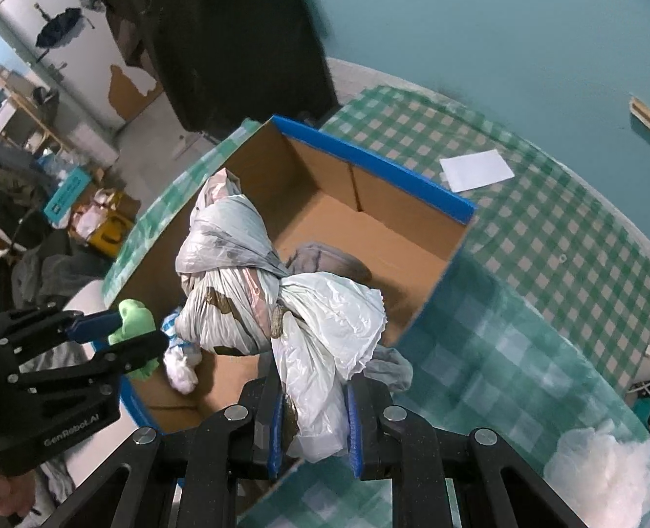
[INFO] pixel (466, 297) depth value (inches): 11.0
[INFO] pixel (189, 495) ↔ pixel (466, 297) distance (inches): 11.4
[INFO] depth reading for pixel (292, 66) (inches): 36.1
